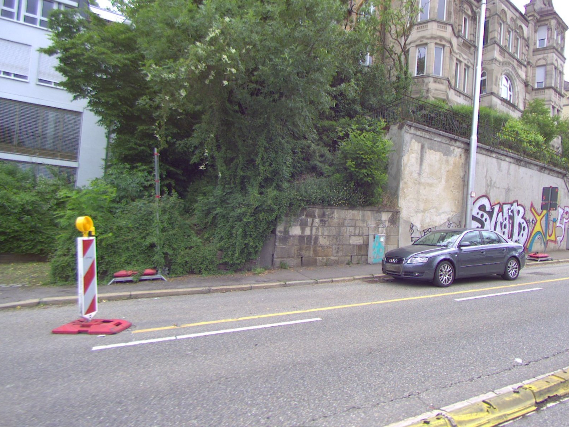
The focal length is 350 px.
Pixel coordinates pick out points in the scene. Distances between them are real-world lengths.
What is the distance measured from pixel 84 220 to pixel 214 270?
127 inches

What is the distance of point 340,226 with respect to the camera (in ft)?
36.8

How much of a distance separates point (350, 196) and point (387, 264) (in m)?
3.15

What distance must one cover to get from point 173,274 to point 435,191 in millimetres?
9811

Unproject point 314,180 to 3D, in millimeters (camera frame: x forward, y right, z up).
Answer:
(11061, 973, 995)

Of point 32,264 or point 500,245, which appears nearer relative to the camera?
point 500,245

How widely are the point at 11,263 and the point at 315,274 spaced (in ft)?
30.6

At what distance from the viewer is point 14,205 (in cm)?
1186

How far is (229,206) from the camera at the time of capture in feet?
33.5

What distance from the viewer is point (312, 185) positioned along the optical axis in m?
10.9

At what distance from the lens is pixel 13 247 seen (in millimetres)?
11837

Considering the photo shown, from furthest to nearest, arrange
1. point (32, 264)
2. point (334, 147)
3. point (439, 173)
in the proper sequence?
point (334, 147)
point (439, 173)
point (32, 264)

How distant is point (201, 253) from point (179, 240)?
711mm

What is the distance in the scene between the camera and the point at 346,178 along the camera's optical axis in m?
11.5

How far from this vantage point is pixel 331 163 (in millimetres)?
13640

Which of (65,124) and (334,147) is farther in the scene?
(65,124)

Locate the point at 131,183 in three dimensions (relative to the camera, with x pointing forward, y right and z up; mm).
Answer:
(11922, -5034, 957)

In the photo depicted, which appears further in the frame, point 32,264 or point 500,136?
point 500,136

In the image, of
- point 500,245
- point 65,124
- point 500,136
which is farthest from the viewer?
point 65,124

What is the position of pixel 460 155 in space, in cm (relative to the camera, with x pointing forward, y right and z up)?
(1367, 707, 224)

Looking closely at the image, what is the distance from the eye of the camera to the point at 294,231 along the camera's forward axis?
10.6 metres

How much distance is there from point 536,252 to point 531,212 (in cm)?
369

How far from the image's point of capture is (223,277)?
8.69 meters
